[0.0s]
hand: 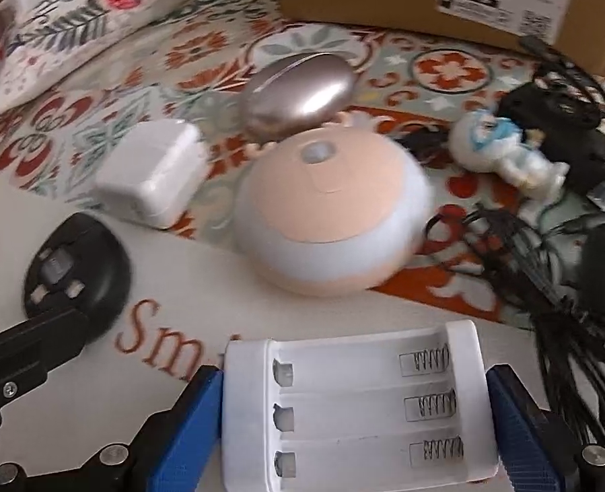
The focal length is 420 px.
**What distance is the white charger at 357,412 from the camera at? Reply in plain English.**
The white charger at 357,412 appears at a camera distance of 10.8 cm.

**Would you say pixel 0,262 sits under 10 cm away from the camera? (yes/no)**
No.

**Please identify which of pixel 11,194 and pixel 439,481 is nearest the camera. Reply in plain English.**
Checking pixel 11,194 against pixel 439,481, the one with less depth is pixel 439,481.

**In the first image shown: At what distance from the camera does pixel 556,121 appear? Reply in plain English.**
The range from the camera to pixel 556,121 is 14.8 cm.

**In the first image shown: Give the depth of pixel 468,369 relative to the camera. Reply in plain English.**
The distance from the camera to pixel 468,369 is 10.2 cm.

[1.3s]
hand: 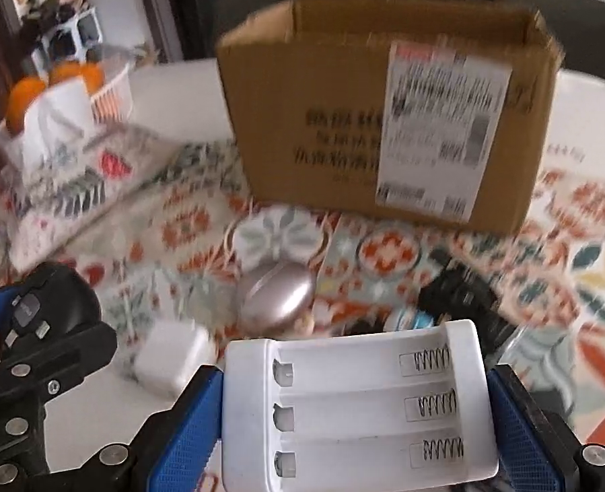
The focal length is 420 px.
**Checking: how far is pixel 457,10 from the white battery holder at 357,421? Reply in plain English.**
The estimated distance from the white battery holder at 357,421 to pixel 457,10 is 35.4 cm.

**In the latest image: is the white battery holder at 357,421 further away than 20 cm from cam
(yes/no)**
No.

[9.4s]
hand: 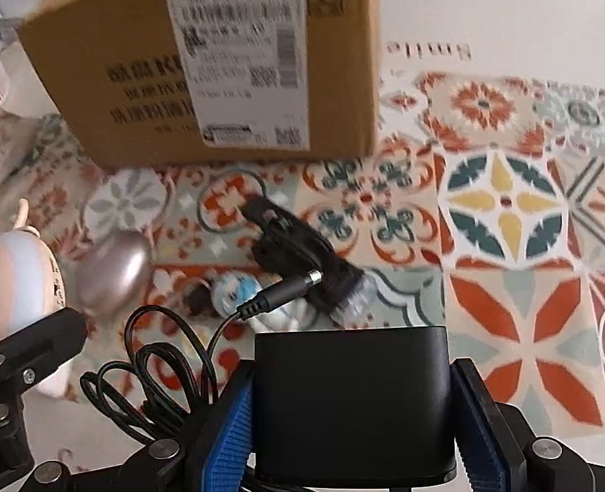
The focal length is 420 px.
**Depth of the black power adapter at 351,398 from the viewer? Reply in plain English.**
The black power adapter at 351,398 appears at a camera distance of 9.7 cm.

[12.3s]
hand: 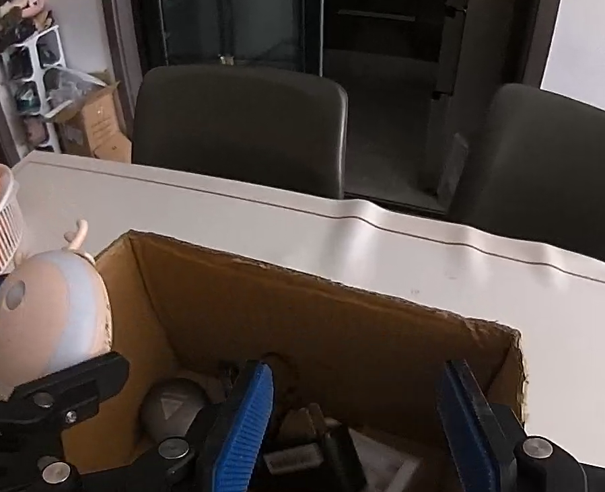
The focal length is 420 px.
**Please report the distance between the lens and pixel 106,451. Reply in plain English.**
By my estimate, pixel 106,451 is 24.5 cm from the camera.

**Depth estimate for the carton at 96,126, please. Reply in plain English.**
The carton at 96,126 appears at a camera distance of 156.9 cm.

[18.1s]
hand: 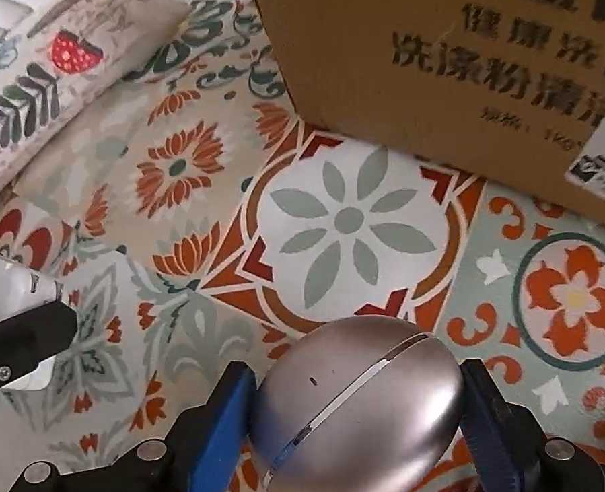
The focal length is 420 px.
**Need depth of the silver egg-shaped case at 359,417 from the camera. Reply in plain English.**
From the viewpoint of this photo, the silver egg-shaped case at 359,417 is 9.2 cm away.

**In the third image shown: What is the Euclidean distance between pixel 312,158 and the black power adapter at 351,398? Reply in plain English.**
Taking depth into account, pixel 312,158 and the black power adapter at 351,398 are 20.8 cm apart.

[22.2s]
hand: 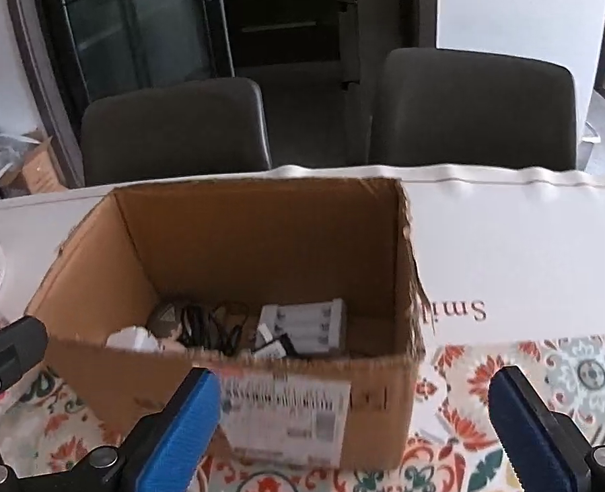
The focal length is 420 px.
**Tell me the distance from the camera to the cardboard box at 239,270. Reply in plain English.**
The depth of the cardboard box at 239,270 is 35.0 cm.

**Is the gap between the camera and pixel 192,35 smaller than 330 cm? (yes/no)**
Yes.

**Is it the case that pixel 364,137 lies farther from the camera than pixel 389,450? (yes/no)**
Yes.

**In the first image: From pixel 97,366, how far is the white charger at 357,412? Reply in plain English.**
Going straight from pixel 97,366 to the white charger at 357,412 covers 11.0 cm.

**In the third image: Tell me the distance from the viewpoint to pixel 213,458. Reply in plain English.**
Pixel 213,458 sits 7.4 cm from the camera.

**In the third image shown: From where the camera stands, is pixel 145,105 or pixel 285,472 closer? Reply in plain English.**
In the depth comparison of pixel 145,105 and pixel 285,472, the closer one is pixel 285,472.

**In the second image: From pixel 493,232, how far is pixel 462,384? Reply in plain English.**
From pixel 493,232 to pixel 462,384 it is 23.2 cm.

